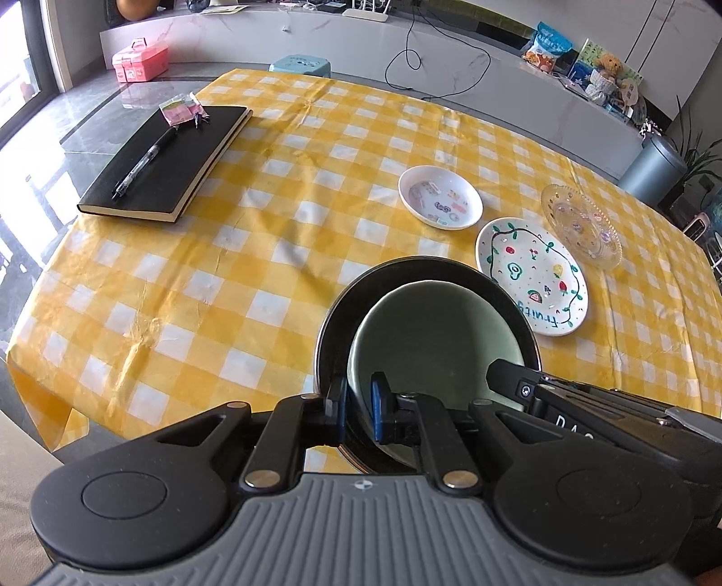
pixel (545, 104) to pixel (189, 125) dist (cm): 151.5
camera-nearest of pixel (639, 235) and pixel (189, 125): pixel (189, 125)
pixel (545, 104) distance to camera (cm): 118.1
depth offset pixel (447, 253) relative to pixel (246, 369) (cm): 8.5
